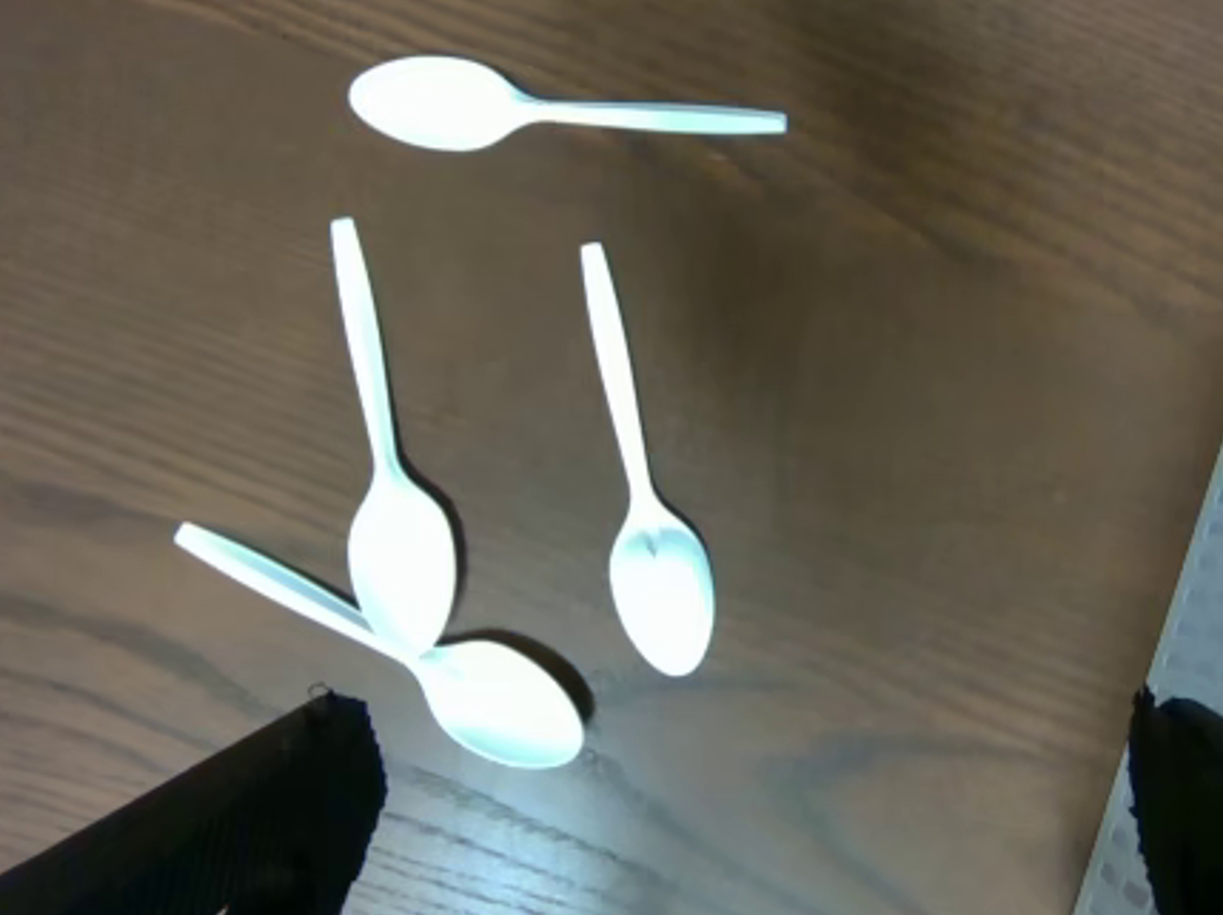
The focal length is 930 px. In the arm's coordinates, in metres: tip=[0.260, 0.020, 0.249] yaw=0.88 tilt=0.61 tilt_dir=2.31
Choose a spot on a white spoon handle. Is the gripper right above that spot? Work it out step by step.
White spoon handle: pixel (349, 257)
Going straight down, the gripper lands at: (675, 606)
Error right in the picture: about -0.130 m
Error up in the picture: about 0.132 m
Picture right, in the arm's axes = (cos(yaw), sin(yaw)) = (cos(0.88), sin(0.88)) = (0.637, 0.771)
Picture up, in the arm's axes = (-sin(yaw), cos(yaw)) = (-0.771, 0.637)
Move = error right * picture right + error up * picture up = -0.130 * (0.637, 0.771) + 0.132 * (-0.771, 0.637) = (-0.185, -0.016) m
Goal = tip + move = (0.260, 0.020) + (-0.185, -0.016) = (0.075, 0.004) m
Length of the move = sqrt((-0.185)^2 + (-0.016)^2) = 0.186 m
Lined up (within 0.02 m)? 0.186 >= 0.02, so no
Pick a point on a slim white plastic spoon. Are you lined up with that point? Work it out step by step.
Slim white plastic spoon: pixel (500, 705)
Going straight down, the gripper lands at: (675, 606)
Error right in the picture: about -0.063 m
Error up in the picture: about -0.037 m
Picture right, in the arm's axes = (cos(yaw), sin(yaw)) = (cos(0.88), sin(0.88)) = (0.637, 0.771)
Picture up, in the arm's axes = (-sin(yaw), cos(yaw)) = (-0.771, 0.637)
Move = error right * picture right + error up * picture up = -0.063 * (0.637, 0.771) + (-0.037) * (-0.771, 0.637) = (-0.012, -0.072) m
Goal = tip + move = (0.260, 0.020) + (-0.012, -0.072) = (0.248, -0.052) m
Length of the move = sqrt((-0.012)^2 + (-0.072)^2) = 0.073 m
Lined up (within 0.02 m)? 0.073 >= 0.02, so no
